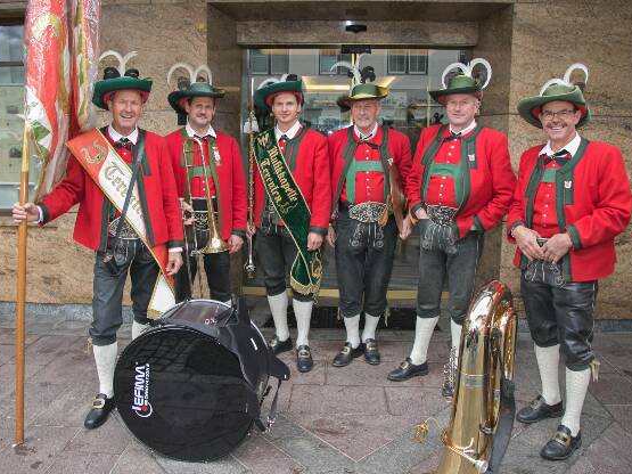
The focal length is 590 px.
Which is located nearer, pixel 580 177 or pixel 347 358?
pixel 580 177

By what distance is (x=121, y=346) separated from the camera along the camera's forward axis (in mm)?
5039

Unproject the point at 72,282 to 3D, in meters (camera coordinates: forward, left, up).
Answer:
(5.81, 2.42, -0.45)

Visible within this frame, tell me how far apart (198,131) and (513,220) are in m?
2.29

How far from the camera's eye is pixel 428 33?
586 cm

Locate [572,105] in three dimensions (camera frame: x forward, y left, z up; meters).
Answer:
(3.38, -1.45, 0.74)

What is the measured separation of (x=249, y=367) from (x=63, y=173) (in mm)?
1726

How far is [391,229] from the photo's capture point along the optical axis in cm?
457

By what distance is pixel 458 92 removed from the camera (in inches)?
154

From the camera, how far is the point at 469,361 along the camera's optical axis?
259 cm

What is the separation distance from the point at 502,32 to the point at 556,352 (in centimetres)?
315

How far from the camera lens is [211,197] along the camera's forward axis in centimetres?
431

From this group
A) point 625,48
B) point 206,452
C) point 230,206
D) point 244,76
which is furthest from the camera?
point 244,76

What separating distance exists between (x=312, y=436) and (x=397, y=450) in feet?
1.68

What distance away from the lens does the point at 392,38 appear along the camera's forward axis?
591cm

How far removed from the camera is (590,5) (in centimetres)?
527

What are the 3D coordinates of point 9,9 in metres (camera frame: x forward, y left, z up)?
(5.46, 2.87, 2.13)

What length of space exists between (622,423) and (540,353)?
2.27 ft

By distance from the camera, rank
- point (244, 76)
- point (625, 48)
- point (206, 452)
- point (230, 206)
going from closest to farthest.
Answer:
point (206, 452), point (230, 206), point (625, 48), point (244, 76)

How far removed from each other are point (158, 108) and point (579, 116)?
145 inches

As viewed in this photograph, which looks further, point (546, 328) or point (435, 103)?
point (435, 103)

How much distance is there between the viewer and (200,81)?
14.9 ft

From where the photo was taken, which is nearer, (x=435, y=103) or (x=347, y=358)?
(x=347, y=358)
